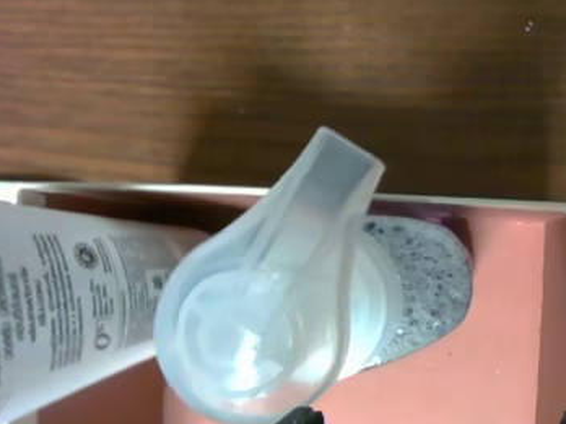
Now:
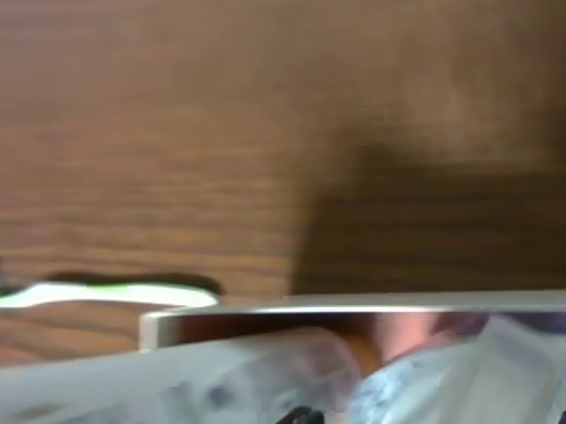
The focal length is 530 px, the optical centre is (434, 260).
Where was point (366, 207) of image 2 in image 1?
[255, 123]
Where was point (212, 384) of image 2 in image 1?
[81, 243]
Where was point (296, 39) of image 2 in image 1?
out of view
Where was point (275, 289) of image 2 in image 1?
hidden
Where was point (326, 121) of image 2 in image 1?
[221, 35]
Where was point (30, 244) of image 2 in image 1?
out of view
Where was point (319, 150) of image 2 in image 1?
[212, 63]
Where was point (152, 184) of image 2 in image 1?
[24, 77]
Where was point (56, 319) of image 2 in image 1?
out of view
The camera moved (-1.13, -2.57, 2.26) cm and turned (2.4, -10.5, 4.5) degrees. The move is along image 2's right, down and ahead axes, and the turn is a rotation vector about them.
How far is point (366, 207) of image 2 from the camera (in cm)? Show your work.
In image 1: (255, 123)
Lens distortion: small
Corrected for the turn = (255, 123) rotated by (-2.4, 10.5, -4.5) degrees = (350, 162)
Shift in y = 162 - 207 = -45 px
Pixels from centre = 162 - 260 = -98 px
Depth = (focal length × move down - pixels from centre × move ahead) / shift = (530 × (-2.57) - (-98) × 2.26) / (-45) = (-1362.1 - (-221.48)) / (-45) = -1140.62 / (-45) = 25.3 cm
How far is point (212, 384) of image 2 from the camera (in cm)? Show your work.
In image 1: (81, 243)
Lens distortion: small
Corrected for the turn = (81, 243) rotated by (-2.4, 10.5, -4.5) degrees = (208, 287)
Shift in y = 287 - 384 = -97 px
Pixels from centre = 287 - 260 = 27 px
Depth = (focal length × move down - pixels from centre × move ahead) / shift = (530 × (-2.57) - 27 × 2.26) / (-97) = (-1362.1 - 61.02) / (-97) = -1423.12 / (-97) = 14.7 cm
